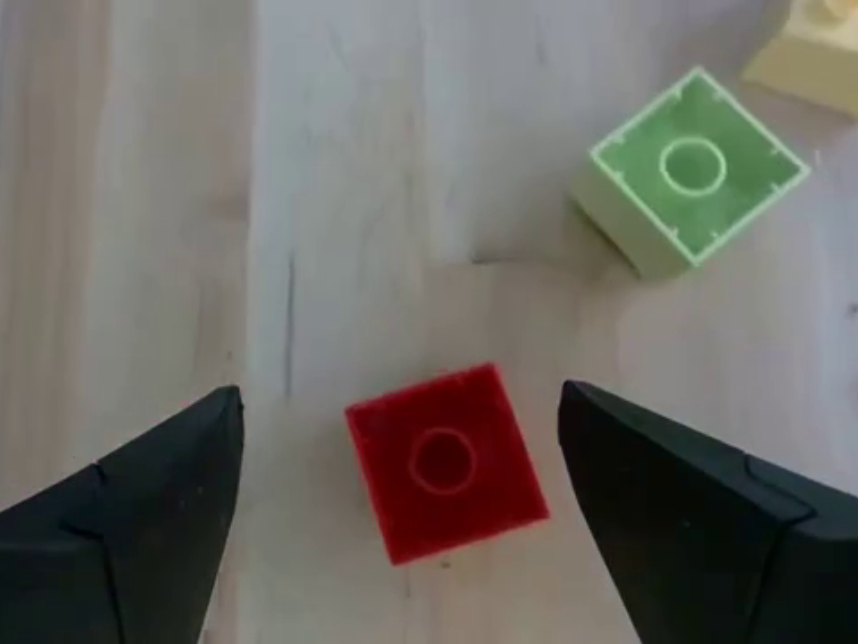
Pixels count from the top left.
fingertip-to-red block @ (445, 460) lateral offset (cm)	right 0.6
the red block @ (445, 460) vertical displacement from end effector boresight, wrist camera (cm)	down 1.1
